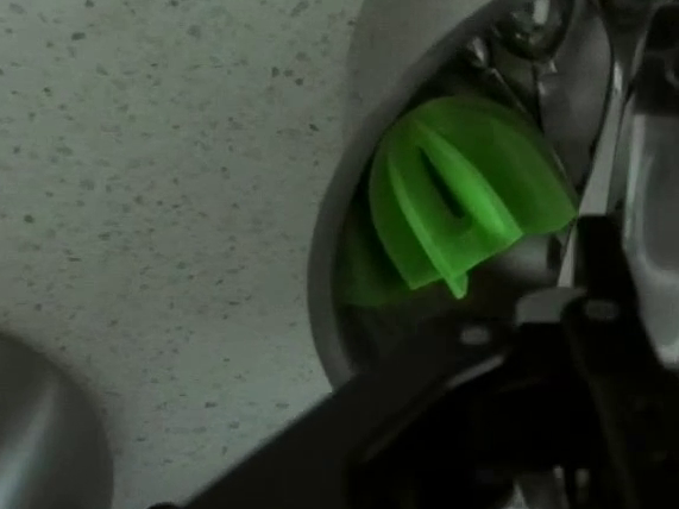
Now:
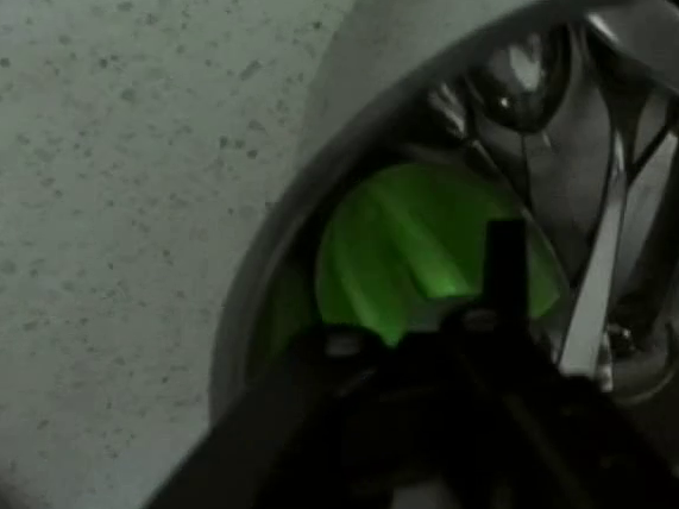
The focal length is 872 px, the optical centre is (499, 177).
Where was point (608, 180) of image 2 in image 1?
[607, 99]
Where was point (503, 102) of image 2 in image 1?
[518, 36]
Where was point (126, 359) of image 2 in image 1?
[188, 264]
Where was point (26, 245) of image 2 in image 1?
[103, 164]
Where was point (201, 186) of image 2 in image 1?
[255, 110]
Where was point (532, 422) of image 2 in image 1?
on the gripper
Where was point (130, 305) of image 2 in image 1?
[192, 215]
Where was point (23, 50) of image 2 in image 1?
out of view
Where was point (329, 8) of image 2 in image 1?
out of view
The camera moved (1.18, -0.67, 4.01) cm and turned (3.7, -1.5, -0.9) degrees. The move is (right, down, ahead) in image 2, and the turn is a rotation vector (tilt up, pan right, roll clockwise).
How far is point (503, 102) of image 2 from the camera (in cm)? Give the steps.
Match in image 1: (518, 36)
Lens distortion: small
Corrected for the turn = (518, 36) rotated by (-3.7, 1.5, 0.9) degrees = (542, 94)
Disparity in x = 542 - 503 = 39 px
Pixels from centre = 542 - 499 = 43 px
Depth = (focal length · move right - pixels from centre · move ahead) / disparity = (872 · 1.18 - 43 · 4.01) / 39 = (1028.96 - 172.43) / 39 = 856.53 / 39 = 22.0 cm
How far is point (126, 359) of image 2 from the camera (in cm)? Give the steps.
Match in image 1: (188, 264)
Lens distortion: small
Corrected for the turn = (188, 264) rotated by (-3.7, 1.5, 0.9) degrees = (209, 316)
Disparity in x = 209 - 126 = 83 px
Pixels from centre = 209 - 499 = -290 px
Depth = (focal length · move right - pixels from centre · move ahead) / disparity = (872 · 1.18 - (-290) · 4.01) / 83 = (1028.96 - (-1162.9)) / 83 = 2191.86 / 83 = 26.4 cm
